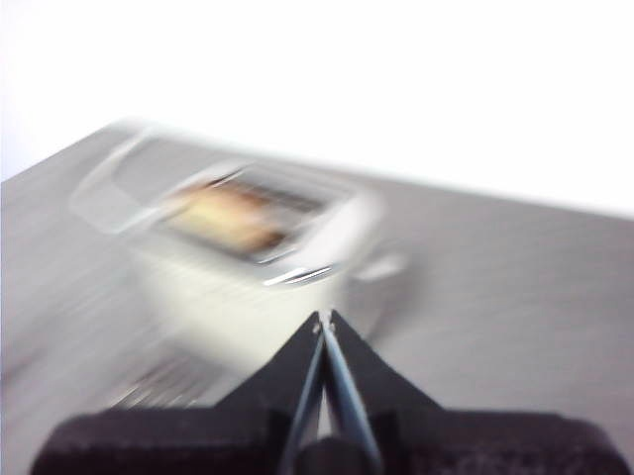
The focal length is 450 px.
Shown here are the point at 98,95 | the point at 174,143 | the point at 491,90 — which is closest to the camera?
the point at 491,90

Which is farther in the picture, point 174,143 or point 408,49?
point 174,143

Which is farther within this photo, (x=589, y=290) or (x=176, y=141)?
(x=176, y=141)

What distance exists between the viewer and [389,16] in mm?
704

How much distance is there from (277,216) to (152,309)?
0.282 meters

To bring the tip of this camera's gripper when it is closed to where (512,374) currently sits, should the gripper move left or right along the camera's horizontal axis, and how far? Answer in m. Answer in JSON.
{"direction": "right", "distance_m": 0.210}

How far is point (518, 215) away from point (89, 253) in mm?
704

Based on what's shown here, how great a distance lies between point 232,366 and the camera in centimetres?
55.1

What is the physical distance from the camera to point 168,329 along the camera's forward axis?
0.604m

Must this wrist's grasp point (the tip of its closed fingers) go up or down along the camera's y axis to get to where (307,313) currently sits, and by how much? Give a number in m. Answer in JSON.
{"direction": "down", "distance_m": 0.046}

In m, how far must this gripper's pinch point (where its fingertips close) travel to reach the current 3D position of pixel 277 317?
0.335

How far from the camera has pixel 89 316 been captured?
2.078ft

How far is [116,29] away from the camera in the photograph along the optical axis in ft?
3.250

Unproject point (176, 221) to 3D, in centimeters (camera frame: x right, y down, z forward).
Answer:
(-16.0, -1.6, 48.2)

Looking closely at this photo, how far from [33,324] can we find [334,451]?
69.1 cm

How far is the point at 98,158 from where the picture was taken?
99.8 cm

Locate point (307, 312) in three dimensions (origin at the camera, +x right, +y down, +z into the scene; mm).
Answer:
(-17, 75, 436)

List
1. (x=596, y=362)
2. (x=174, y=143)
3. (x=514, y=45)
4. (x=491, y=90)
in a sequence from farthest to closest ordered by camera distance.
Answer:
1. (x=174, y=143)
2. (x=491, y=90)
3. (x=514, y=45)
4. (x=596, y=362)

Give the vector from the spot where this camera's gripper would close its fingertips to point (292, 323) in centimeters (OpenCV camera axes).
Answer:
(-3.3, 5.8, 32.4)

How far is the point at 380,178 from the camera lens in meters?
0.842

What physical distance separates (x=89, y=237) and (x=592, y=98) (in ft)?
2.707

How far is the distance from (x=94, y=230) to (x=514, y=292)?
692 mm

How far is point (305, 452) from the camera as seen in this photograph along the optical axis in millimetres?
81

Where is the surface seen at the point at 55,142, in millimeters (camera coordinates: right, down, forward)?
(-668, -231, 1115)

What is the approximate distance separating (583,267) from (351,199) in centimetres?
36.6

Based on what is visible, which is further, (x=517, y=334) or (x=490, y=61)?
(x=490, y=61)

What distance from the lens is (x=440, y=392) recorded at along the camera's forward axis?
1.630 ft
